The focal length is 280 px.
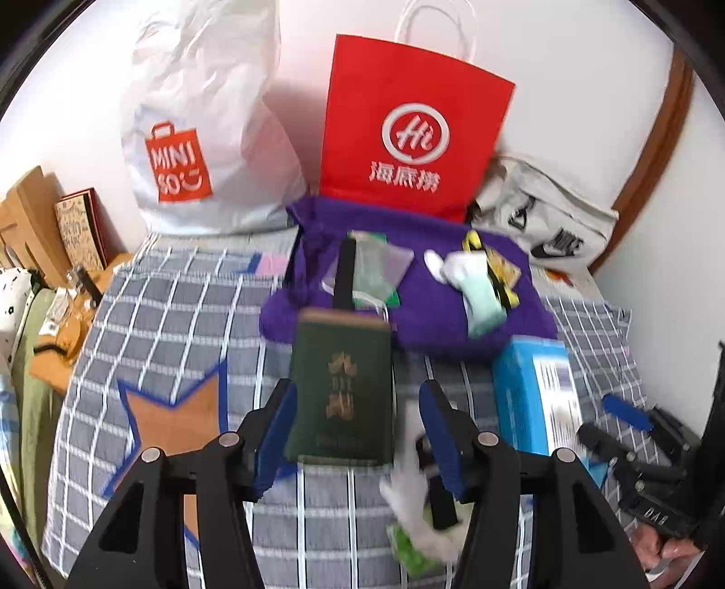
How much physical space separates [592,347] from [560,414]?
25.6cm

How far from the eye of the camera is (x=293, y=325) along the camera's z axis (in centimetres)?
25.1

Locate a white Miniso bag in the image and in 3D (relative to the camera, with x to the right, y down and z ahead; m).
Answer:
(200, 127), at (-0.156, -0.185, 0.195)

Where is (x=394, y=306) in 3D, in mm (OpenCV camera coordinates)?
(41, -10, 314)

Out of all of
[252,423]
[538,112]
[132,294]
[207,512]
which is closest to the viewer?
[207,512]

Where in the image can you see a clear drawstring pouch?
(381, 267)

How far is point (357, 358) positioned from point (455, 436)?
0.138 m

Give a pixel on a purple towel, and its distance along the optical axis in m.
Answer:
(431,326), 0.291 m

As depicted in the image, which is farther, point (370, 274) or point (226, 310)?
point (370, 274)

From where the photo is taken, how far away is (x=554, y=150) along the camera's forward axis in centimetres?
38.5

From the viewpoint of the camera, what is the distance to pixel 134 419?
19.1 centimetres

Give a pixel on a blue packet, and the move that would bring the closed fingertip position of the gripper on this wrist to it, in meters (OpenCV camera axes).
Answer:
(539, 399), offset (0.175, 0.046, 0.088)

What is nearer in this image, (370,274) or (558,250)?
(370,274)

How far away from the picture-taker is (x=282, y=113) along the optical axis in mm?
351

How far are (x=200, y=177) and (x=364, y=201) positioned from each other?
23.0 cm

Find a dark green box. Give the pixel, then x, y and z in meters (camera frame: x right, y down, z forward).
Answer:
(340, 385), at (-0.013, 0.051, 0.196)

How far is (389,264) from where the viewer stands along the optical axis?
33.8 centimetres

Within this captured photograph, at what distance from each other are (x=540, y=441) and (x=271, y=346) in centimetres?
27.5

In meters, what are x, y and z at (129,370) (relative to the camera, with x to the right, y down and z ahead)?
(-0.240, 0.058, 0.216)

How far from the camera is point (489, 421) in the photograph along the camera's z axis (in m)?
0.260

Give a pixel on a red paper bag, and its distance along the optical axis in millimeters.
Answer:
(408, 132), 291 millimeters

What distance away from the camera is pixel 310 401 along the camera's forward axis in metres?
0.186

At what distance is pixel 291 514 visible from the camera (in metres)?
0.182
